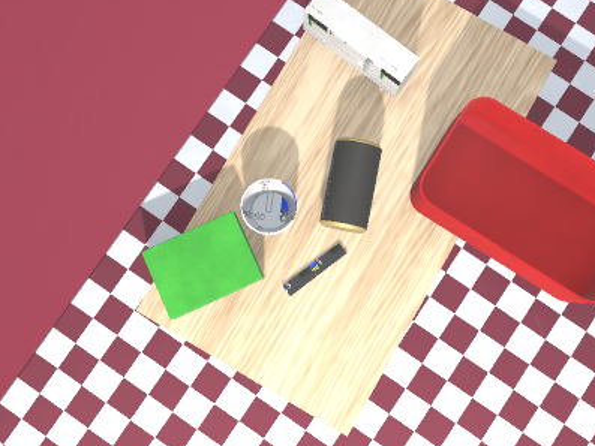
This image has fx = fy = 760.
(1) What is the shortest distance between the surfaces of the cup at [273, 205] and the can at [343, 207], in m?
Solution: approx. 0.03 metres
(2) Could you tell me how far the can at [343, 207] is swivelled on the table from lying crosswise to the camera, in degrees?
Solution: approx. 79°
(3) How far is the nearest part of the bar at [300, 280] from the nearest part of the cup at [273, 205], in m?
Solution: approx. 0.06 metres
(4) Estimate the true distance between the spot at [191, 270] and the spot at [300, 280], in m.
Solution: approx. 0.15 metres
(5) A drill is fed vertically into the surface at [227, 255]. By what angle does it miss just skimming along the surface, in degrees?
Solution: approx. 90°
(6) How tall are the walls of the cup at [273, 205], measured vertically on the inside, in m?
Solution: approx. 0.05 metres
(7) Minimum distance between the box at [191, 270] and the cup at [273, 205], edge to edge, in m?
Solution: approx. 0.01 metres
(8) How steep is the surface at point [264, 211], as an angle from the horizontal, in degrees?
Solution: approx. 0°
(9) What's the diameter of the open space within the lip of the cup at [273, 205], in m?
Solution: approx. 0.07 metres
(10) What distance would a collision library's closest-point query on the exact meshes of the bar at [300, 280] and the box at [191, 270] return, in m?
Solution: approx. 0.03 metres
